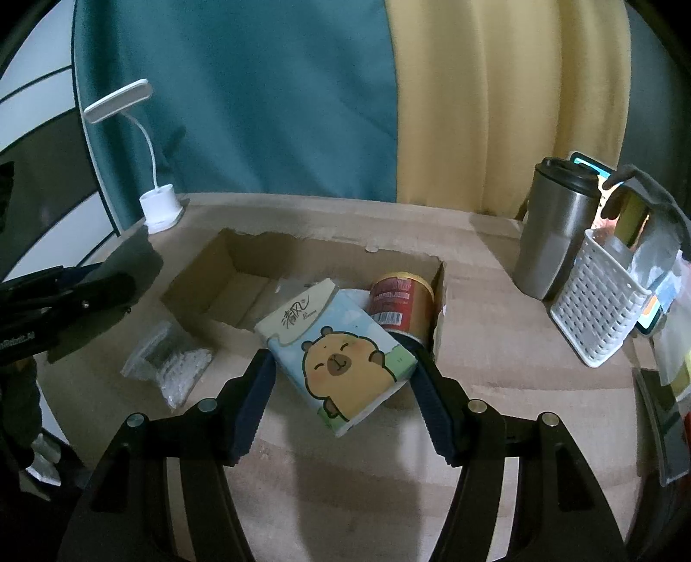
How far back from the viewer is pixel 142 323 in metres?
0.283

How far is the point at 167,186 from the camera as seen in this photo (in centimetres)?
47.5

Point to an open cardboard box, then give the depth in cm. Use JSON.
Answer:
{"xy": [207, 281], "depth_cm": 29.0}

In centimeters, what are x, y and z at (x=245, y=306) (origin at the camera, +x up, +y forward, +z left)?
(-2.8, 29.7, 11.4)

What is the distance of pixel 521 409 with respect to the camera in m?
0.180

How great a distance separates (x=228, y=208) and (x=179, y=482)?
20.15 inches

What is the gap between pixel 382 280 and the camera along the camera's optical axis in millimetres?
221

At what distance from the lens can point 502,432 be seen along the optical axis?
59mm

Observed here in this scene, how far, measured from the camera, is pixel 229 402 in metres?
0.077

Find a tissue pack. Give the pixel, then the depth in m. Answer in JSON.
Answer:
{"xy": [341, 350], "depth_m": 0.108}

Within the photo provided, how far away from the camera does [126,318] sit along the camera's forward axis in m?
0.290

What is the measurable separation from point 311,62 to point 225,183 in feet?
1.162

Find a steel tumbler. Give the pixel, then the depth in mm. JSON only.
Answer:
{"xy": [557, 229], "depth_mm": 212}

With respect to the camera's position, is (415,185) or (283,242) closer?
(283,242)

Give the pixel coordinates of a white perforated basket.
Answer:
[600, 311]

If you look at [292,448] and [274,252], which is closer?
[292,448]

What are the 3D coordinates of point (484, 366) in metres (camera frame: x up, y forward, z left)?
(-0.081, 0.221, -0.136)

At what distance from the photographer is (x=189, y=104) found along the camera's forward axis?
1.316 feet

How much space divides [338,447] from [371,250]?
0.585ft

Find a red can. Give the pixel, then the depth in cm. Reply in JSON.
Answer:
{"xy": [404, 303], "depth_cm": 19.3}

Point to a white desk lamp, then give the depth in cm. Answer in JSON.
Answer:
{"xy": [158, 208], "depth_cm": 46.4}

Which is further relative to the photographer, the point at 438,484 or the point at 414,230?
the point at 414,230

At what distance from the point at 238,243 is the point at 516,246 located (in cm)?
41.5
